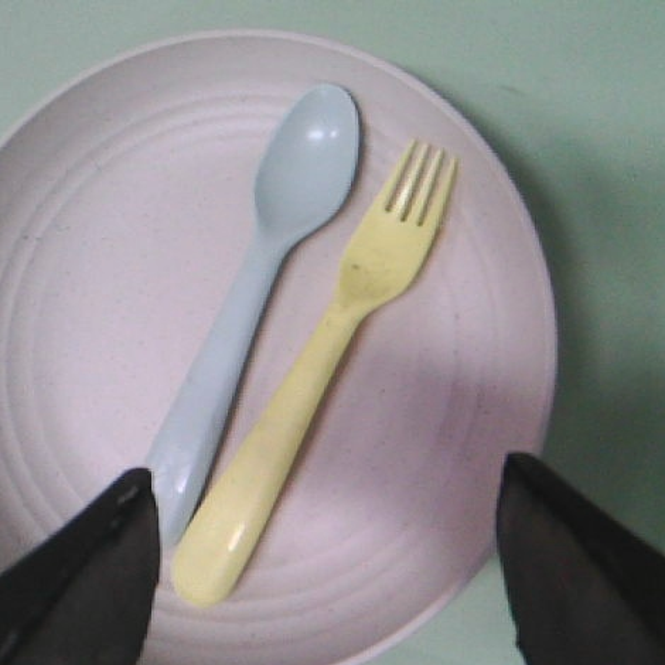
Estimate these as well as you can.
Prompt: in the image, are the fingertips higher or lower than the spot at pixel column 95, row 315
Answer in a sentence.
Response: In the image, the fingertips appear lower than the spot at pixel column 95, row 315.

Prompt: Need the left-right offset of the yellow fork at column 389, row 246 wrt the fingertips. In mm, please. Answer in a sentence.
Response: Lining my fingers up with the yellow fork at column 389, row 246 takes a sideways move of 17 mm to the right.

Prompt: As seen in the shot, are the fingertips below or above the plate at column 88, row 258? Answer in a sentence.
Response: The fingertips appear below the plate at column 88, row 258 in the shot.

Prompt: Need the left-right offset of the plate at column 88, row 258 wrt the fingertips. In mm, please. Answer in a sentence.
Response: Lining my fingers up with the plate at column 88, row 258 takes a sideways move of 86 mm to the left.

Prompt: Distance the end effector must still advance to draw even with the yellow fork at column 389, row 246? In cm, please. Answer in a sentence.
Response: The forward offset of the yellow fork at column 389, row 246 from the gripper's fingertips along the tool axis is 12.1 cm.

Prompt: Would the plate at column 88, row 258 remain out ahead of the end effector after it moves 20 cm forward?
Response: Nope

